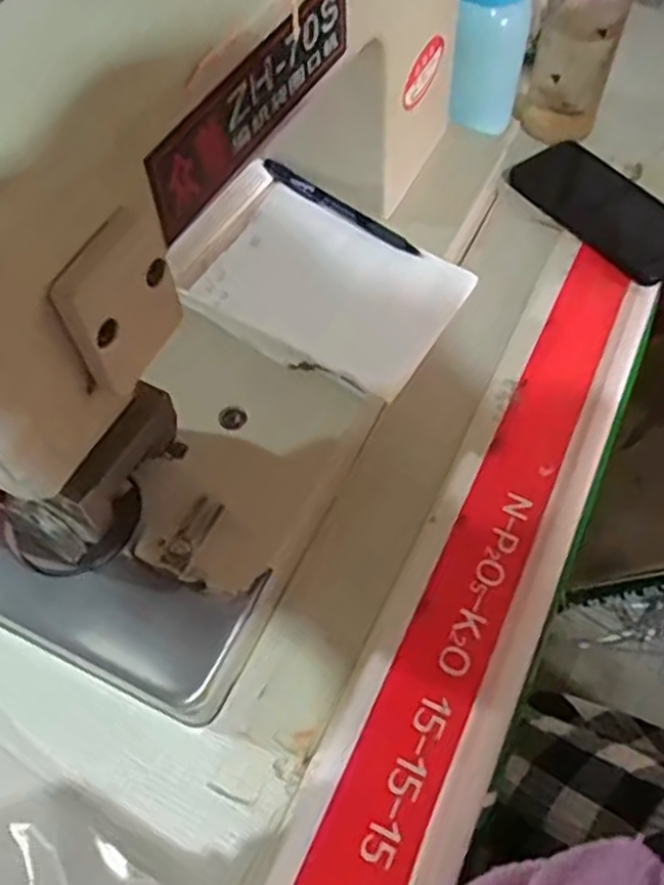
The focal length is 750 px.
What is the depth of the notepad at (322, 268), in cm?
53.0
